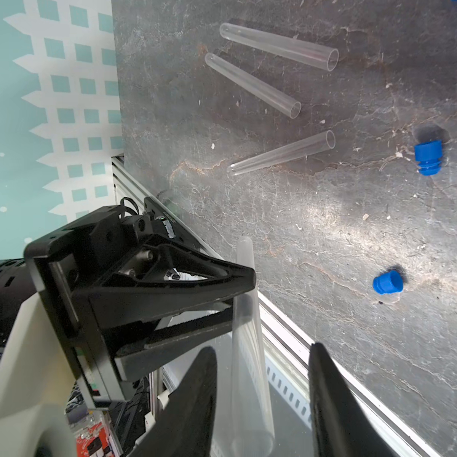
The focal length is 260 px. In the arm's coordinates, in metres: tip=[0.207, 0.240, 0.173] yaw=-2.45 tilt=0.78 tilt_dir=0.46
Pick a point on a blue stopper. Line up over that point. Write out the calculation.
Blue stopper: at (387, 283)
Where the gripper would land: (401, 243)
Gap right in the image: about -0.002 m
Gap up in the image: about -0.029 m
Image right, in the arm's axes = (cos(yaw), sin(yaw)) = (cos(-2.45), sin(-2.45)) = (-0.770, -0.638)
Image up, in the arm's axes = (-sin(yaw), cos(yaw)) = (0.638, -0.770)
Move = gap right * image right + gap up * image up = -0.002 * (-0.770, -0.638) + (-0.029) * (0.638, -0.770) = (-0.017, 0.024) m
Goal = tip + move = (0.207, 0.240) + (-0.017, 0.024) = (0.190, 0.264) m
Distance to move = sqrt((-0.017)^2 + 0.024^2) = 0.029 m
Lined up already (within 0.02 m)? 0.029 >= 0.02, so no
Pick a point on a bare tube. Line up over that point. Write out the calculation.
Bare tube: at (321, 141)
Where the gripper would land: (401, 243)
Gap right in the image: about -0.074 m
Gap up in the image: about 0.073 m
Image right, in the arm's axes = (cos(yaw), sin(yaw)) = (cos(-2.45), sin(-2.45)) = (-0.770, -0.638)
Image up, in the arm's axes = (-sin(yaw), cos(yaw)) = (0.638, -0.770)
Move = gap right * image right + gap up * image up = -0.074 * (-0.770, -0.638) + 0.073 * (0.638, -0.770) = (0.104, -0.009) m
Goal = tip + move = (0.207, 0.240) + (0.104, -0.009) = (0.311, 0.231) m
Distance to move = sqrt(0.104^2 + (-0.009)^2) = 0.104 m
Lined up already (within 0.02 m)? 0.104 >= 0.02, so no
